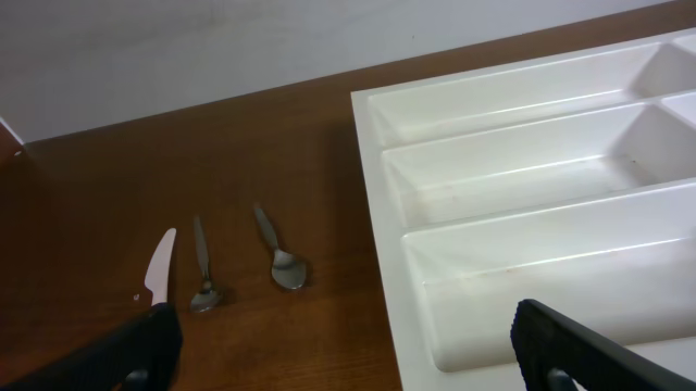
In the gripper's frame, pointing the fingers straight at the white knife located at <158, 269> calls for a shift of 18 centimeters to the left and 13 centimeters down.
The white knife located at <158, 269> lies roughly 29 centimeters from the fingertips.
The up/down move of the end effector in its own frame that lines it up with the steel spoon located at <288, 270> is 12 centimeters down.
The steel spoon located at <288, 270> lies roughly 21 centimeters from the fingertips.
